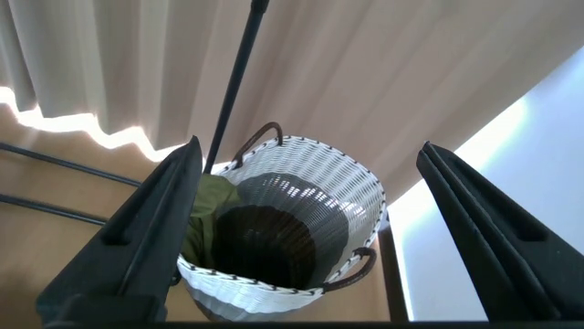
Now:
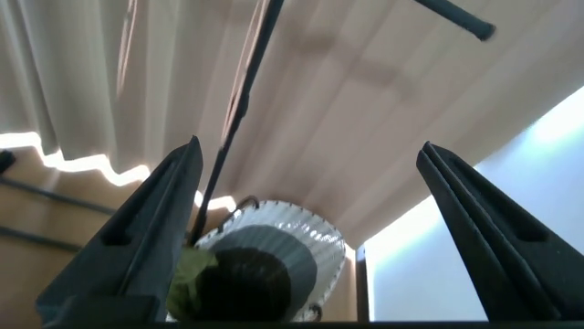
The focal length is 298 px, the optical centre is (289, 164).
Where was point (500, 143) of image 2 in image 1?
[555, 64]
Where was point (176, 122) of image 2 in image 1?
[175, 64]
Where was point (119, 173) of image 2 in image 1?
[108, 133]
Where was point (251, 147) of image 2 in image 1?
[261, 97]
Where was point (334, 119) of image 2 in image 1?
[357, 55]
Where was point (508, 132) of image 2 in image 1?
[565, 50]
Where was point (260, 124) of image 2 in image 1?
[273, 65]
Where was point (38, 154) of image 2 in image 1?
[12, 111]
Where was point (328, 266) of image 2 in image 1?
[364, 214]
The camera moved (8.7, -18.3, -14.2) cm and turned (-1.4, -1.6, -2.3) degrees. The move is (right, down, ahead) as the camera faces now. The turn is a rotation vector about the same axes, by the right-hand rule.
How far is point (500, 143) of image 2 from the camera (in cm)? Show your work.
In image 1: (555, 64)
Lens distortion: small
With the camera's turn undone = (555, 64) rotated by (1.4, 1.6, 2.3) degrees = (577, 64)
Disparity in y = 64 − 143 = -79 px
Pixels from centre = 64 − 164 = -100 px
Depth = (focal length × move down − pixels from centre × move ahead) / disparity = (298 × (-18.3) − (-100) × (-14.2)) / (-79) = (-5453.4 − 1420) / (-79) = -6873.4 / (-79) = 87.0 cm
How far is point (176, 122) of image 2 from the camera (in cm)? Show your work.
In image 1: (175, 64)
Lens distortion: small
With the camera's turn undone = (175, 64) rotated by (1.4, 1.6, 2.3) degrees = (188, 53)
Disparity in y = 53 − 122 = -69 px
Pixels from centre = 53 − 164 = -111 px
Depth = (focal length × move down − pixels from centre × move ahead) / disparity = (298 × (-18.3) − (-111) × (-14.2)) / (-69) = (-5453.4 − 1576.2) / (-69) = -7029.6 / (-69) = 101.9 cm
